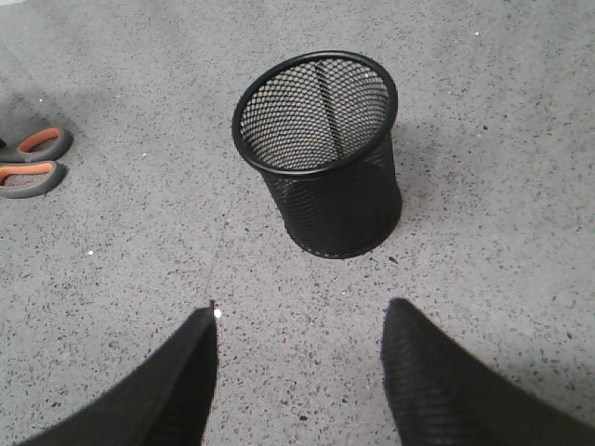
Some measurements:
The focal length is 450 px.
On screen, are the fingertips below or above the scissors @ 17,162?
Below
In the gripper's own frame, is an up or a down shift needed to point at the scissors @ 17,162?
Down
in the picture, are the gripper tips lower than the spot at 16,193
Yes
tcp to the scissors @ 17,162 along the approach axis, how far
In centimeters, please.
About 32.1 cm
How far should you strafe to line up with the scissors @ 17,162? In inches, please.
10.2 in left
